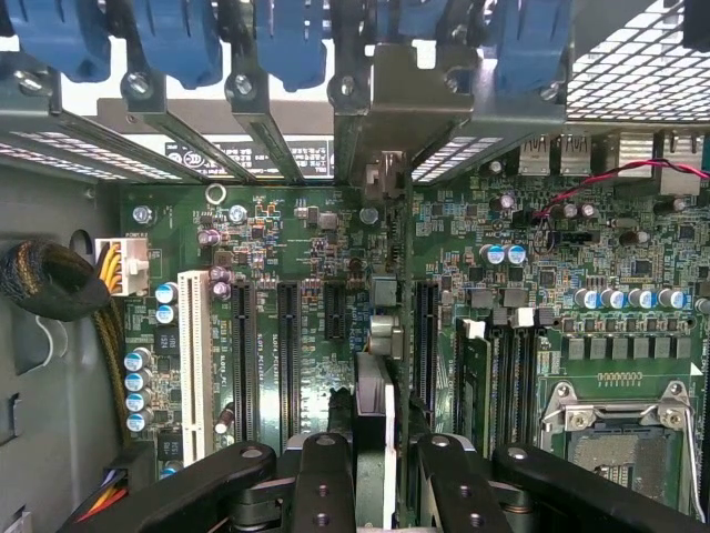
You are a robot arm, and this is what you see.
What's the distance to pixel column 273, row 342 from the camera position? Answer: 7.8 in.
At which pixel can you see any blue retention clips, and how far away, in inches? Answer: column 287, row 40, 2.9 in
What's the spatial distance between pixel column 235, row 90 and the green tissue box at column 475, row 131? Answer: There isn't a green tissue box in this view.
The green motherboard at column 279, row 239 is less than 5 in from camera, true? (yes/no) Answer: No.
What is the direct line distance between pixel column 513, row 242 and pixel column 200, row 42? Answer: 6.4 in.
